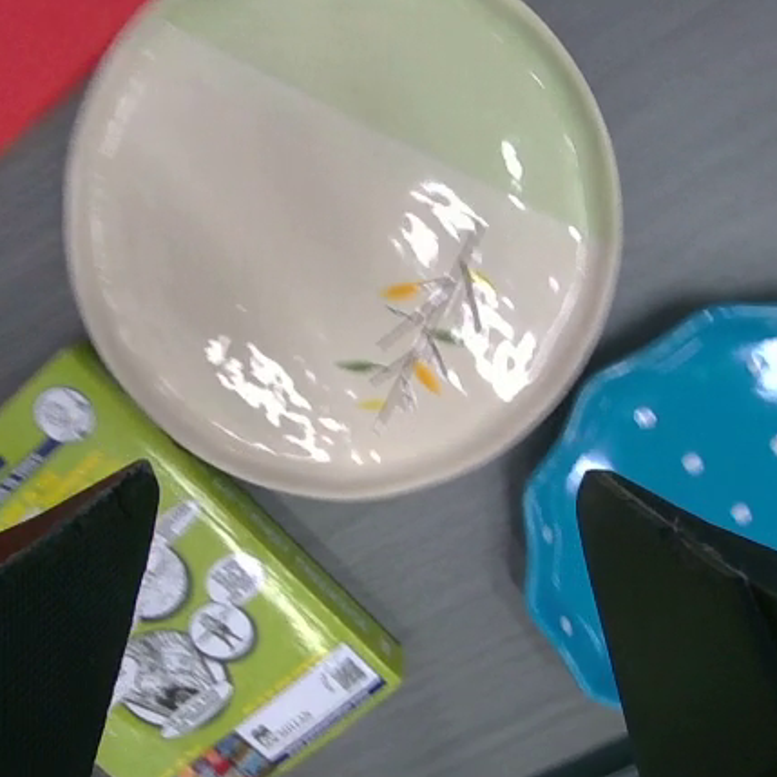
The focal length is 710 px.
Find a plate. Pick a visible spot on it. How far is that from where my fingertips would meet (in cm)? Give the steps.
Where the fingertips would meet: at (373, 475), depth ≈ 14.9 cm
Plate: at (345, 194), depth ≈ 27.3 cm
Forward = object depth - fingertip depth = 27.3 - 14.9 = 12.4 cm
Right of the fingertips ≈ -1.4 cm
Down from the fingertips ≈ -9.2 cm
Distance = √(forward² + right² + down²) = √(12.4² + (-1.4)² + (-9.2)²) = 15.5 cm
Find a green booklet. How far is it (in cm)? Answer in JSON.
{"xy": [252, 660], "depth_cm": 30.3}
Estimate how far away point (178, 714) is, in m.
0.310
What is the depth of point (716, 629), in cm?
8.6
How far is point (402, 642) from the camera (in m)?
0.330
